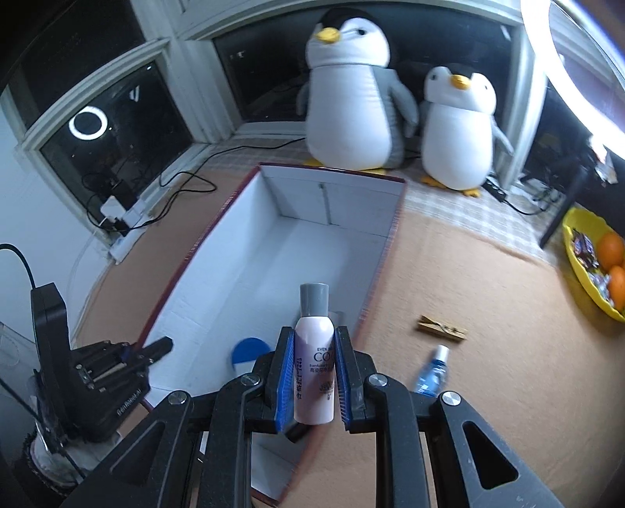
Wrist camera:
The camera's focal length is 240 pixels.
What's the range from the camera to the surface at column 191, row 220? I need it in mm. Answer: 419 millimeters, roughly.
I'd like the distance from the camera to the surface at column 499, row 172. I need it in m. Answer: Approximately 0.327 meters.
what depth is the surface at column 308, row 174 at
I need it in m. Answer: 0.274 meters.
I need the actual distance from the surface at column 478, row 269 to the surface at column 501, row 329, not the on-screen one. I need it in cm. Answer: Best guess: 8.6 centimeters.
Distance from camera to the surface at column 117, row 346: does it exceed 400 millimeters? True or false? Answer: false
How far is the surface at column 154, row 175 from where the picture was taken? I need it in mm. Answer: 507 millimeters or so.
